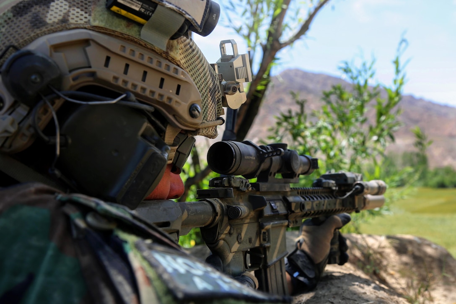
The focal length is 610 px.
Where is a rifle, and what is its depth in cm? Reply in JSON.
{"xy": [260, 206], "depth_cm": 96.6}
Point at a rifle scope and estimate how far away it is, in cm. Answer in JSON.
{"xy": [257, 159], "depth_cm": 96.9}
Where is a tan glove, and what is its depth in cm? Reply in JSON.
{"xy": [317, 250], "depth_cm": 115.4}
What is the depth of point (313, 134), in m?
1.638
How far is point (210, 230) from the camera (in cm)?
91.3
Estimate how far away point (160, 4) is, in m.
0.672
